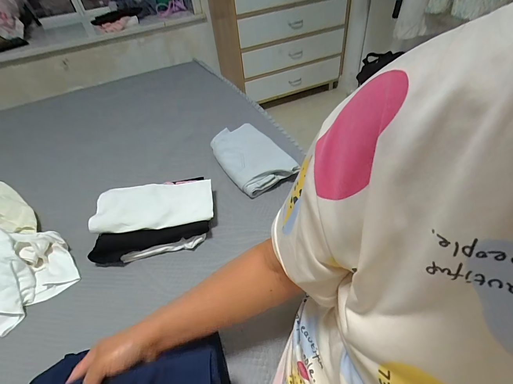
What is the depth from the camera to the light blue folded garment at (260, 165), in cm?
81.6
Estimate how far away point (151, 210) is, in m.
0.650
